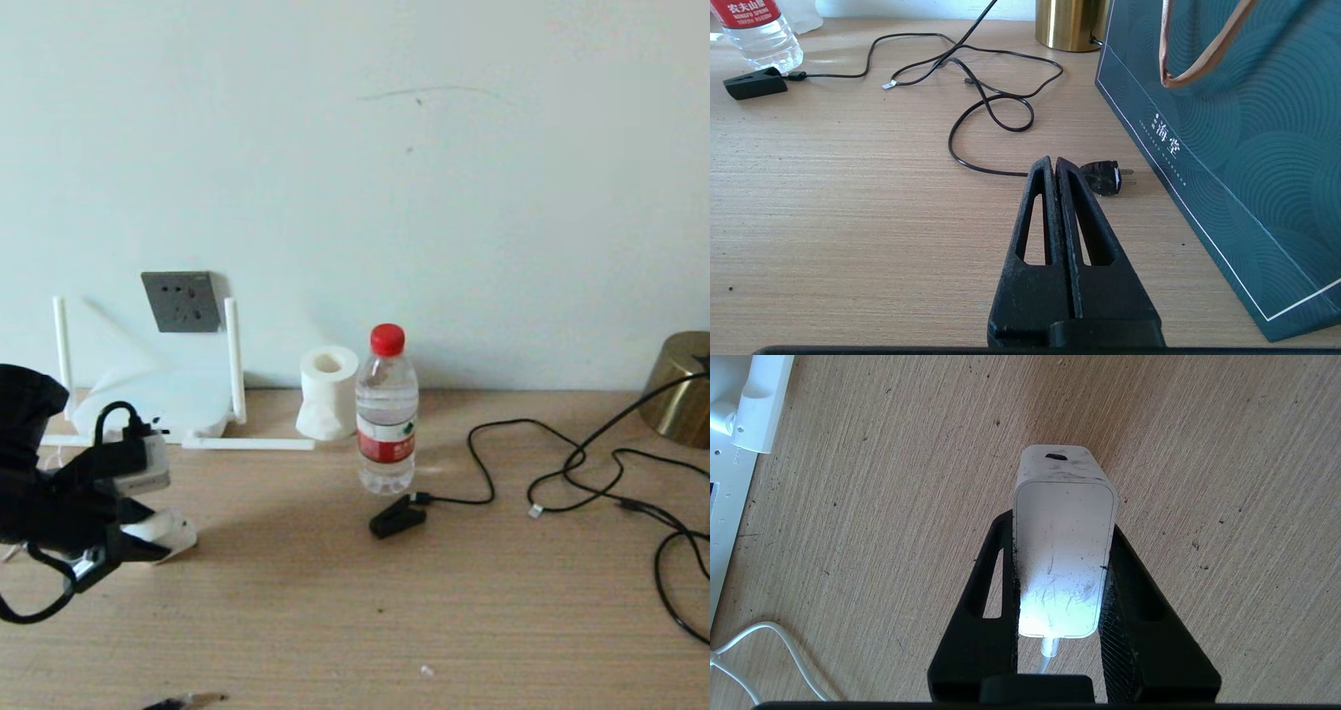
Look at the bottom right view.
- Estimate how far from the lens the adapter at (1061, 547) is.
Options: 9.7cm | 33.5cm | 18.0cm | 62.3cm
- 9.7cm
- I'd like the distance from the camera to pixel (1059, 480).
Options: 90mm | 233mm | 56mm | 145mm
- 90mm
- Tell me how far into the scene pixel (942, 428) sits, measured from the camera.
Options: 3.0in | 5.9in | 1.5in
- 5.9in
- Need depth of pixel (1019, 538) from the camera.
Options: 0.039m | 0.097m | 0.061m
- 0.097m
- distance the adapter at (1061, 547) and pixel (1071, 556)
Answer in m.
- 0.004m
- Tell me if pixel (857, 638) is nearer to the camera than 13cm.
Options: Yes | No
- No
